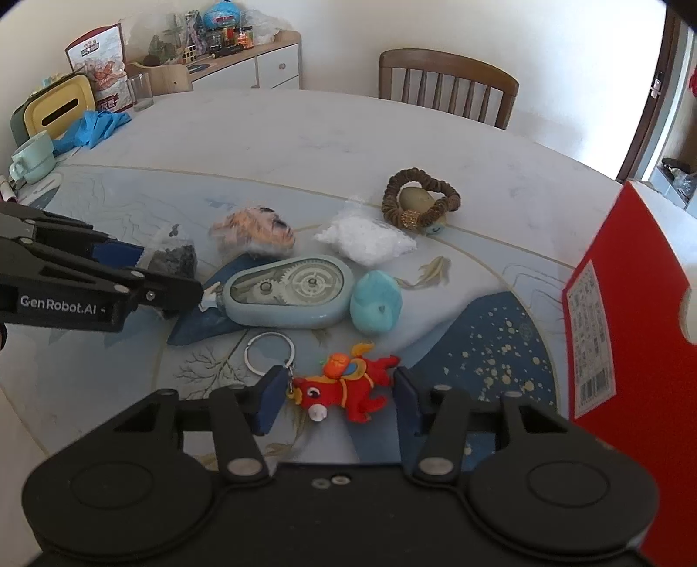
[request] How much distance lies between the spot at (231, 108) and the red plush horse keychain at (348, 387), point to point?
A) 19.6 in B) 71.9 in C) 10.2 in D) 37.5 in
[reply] A) 19.6 in
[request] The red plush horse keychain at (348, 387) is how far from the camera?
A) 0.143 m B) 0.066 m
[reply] A) 0.143 m
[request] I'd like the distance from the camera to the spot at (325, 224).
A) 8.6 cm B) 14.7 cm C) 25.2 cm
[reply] C) 25.2 cm
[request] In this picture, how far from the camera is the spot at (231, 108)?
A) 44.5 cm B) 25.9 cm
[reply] A) 44.5 cm
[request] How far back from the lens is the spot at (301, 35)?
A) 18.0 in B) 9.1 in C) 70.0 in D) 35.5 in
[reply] D) 35.5 in
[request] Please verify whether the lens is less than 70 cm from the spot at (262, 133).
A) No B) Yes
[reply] B) Yes
